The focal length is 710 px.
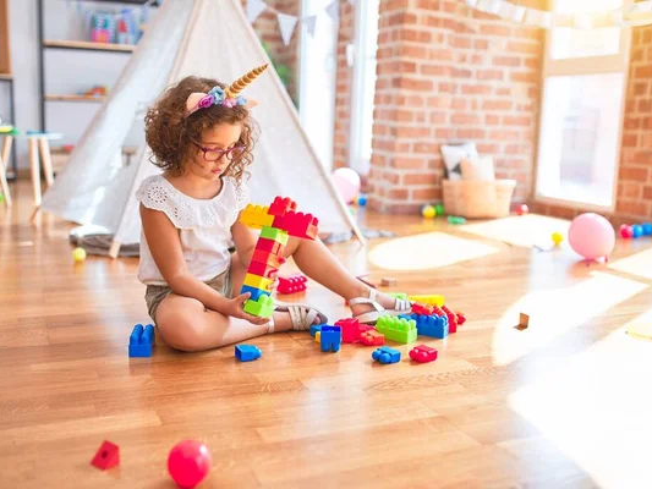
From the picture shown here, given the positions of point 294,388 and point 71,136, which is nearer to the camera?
point 294,388

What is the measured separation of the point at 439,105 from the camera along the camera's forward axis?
398 cm

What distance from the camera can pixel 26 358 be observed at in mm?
1519

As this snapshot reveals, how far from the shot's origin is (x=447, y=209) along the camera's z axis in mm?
3948

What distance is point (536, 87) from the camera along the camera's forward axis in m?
4.20

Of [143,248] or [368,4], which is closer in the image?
[143,248]

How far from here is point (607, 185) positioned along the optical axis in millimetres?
3718

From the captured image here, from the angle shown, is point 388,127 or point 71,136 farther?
point 71,136

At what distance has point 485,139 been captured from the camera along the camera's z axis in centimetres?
415

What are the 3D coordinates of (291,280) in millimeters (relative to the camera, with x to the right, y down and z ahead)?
(-105, 110, 2180)

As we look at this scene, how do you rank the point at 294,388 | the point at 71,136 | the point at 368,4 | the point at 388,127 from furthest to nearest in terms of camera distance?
the point at 71,136 > the point at 368,4 > the point at 388,127 > the point at 294,388

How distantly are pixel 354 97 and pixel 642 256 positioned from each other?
8.68 ft

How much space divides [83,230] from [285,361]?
1.81 metres

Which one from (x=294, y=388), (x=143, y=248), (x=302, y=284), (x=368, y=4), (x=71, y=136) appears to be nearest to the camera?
(x=294, y=388)

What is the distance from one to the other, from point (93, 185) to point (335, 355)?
5.28 feet

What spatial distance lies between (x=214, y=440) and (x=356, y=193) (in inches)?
127

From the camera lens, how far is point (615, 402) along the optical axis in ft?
4.39

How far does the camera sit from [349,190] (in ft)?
13.6

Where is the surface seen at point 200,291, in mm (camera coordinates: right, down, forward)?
(-272, 102, 1539)

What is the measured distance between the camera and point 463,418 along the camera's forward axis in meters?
1.25

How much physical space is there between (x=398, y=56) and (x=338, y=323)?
247 centimetres

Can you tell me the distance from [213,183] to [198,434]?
2.26 ft

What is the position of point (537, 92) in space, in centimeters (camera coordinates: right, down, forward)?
(125, -90, 420)
